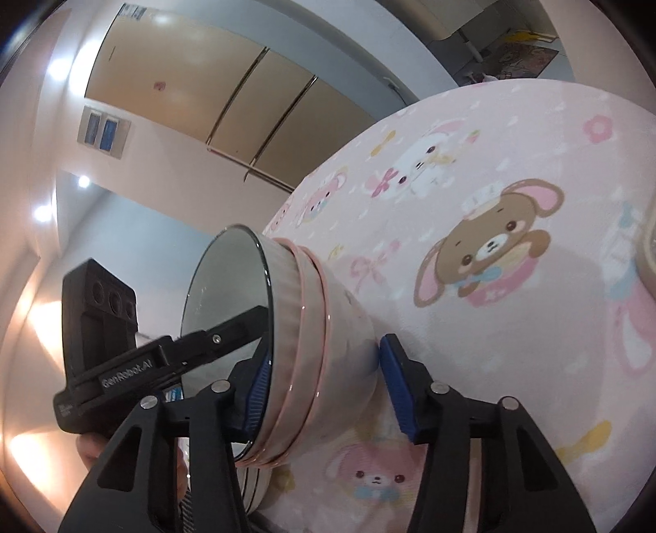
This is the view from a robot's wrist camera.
**Tell me the distance from the viewpoint to pixel (243,103).
Options: 0.83 m | 1.59 m**
0.83 m

**I'm trying to figure out how much farther back pixel (273,212) is than pixel (294,104). Any idea?
Options: 7.32 m | 0.97 m | 1.90 m | 3.73 m**
0.97 m

**Let me know the depth of pixel (288,102).
Options: 1.84 m | 0.86 m | 3.93 m**
0.86 m

**Seen from the camera, which is farther off, pixel (156,328) or pixel (461,192)?
Options: pixel (156,328) | pixel (461,192)**
pixel (156,328)

**Estimate depth: pixel (472,222).
Options: 0.11 m | 0.01 m | 0.02 m | 0.05 m**
0.11 m

**Estimate how far pixel (472,222) lies from pixel (243,103) in the physical scene.
Options: 0.50 m | 2.33 m | 1.08 m | 5.04 m**
1.08 m

